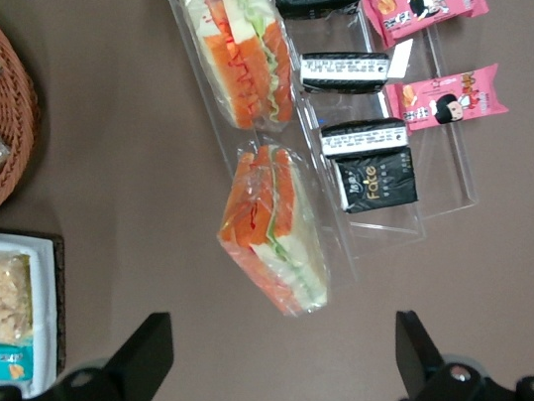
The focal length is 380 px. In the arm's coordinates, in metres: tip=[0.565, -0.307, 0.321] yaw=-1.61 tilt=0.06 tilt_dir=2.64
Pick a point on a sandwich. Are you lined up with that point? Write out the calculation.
Sandwich: pixel (271, 226)
Going straight down, the gripper lands at: (299, 245)
Error right in the picture ≈ -0.017 m
Error up in the picture ≈ 0.013 m
Picture right, in the arm's axes = (cos(yaw), sin(yaw)) = (cos(-1.61), sin(-1.61)) = (-0.039, -0.999)
Picture up, in the arm's axes = (-sin(yaw), cos(yaw)) = (0.999, -0.039)
Move = error right × picture right + error up × picture up = -0.017 × (-0.039, -0.999) + 0.013 × (0.999, -0.039) = (0.014, 0.016) m
New position = tip + move = (0.565, -0.307) + (0.014, 0.016) = (0.579, -0.291) m
Length of the move = √(0.014² + 0.016²) = 0.021 m
Lined up (within 0.02 m)? 0.021 ≥ 0.02, so no
